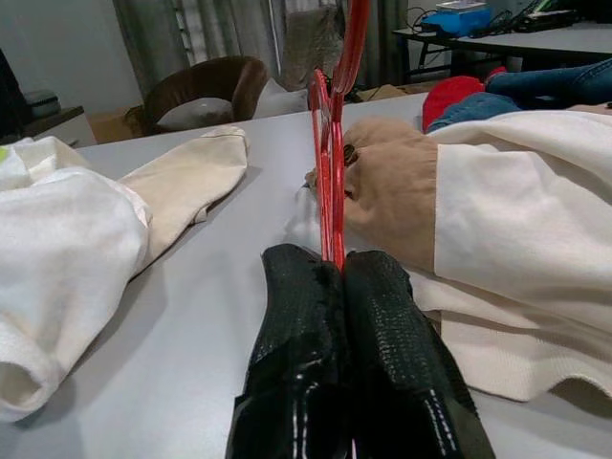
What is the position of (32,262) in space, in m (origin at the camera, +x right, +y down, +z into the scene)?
(-0.142, 0.019, 0.201)

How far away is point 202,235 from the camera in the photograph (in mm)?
336

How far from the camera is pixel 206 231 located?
0.340 metres

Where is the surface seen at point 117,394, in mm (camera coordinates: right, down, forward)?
(-97, 86, 198)

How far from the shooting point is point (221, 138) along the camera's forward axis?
1.456 ft

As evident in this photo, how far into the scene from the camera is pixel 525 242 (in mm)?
169

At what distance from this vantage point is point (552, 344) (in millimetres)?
170

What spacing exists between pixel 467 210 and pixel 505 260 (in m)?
0.028

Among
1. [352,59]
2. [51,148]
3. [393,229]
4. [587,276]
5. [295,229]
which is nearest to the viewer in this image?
[352,59]

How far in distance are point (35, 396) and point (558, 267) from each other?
23.4 cm

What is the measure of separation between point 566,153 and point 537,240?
0.049 meters

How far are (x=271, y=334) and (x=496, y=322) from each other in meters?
0.159

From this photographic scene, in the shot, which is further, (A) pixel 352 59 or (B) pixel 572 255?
(B) pixel 572 255

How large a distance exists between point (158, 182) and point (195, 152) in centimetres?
5.8

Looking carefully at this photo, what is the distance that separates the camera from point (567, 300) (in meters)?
0.163

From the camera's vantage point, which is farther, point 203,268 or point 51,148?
point 51,148

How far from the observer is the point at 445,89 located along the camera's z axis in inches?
20.09

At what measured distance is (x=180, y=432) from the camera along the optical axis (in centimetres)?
17.4

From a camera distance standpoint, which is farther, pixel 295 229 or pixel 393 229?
pixel 295 229

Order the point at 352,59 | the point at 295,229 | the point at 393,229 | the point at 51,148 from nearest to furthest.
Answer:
the point at 352,59, the point at 393,229, the point at 295,229, the point at 51,148

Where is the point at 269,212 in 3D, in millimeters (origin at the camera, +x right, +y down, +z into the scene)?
(-35, -12, 355)

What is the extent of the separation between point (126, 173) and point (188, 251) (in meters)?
0.265

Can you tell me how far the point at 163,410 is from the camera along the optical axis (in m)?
0.185
